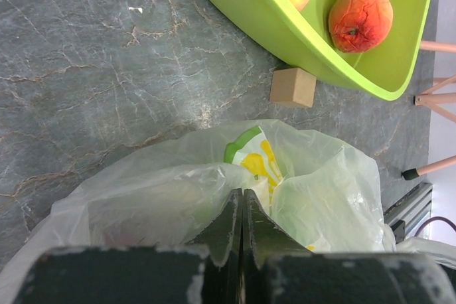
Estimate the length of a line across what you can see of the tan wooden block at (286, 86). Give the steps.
Real size ≈ 4.1 cm
Opposite edges: (271, 84), (315, 90)
Size in the image = √((315 - 271)² + (90 - 84)²) = 44 px
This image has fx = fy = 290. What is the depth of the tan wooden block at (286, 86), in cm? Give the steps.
Depth = focal length · real size / size in the image = 290 · 4.1 / 44 = 27.0 cm
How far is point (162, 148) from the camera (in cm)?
20.1
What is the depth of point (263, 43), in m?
0.236
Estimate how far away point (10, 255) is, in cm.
15.4
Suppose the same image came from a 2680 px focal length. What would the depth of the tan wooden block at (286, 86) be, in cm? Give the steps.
Depth = focal length · real size / size in the image = 2680 · 4.1 / 44 = 249.7 cm
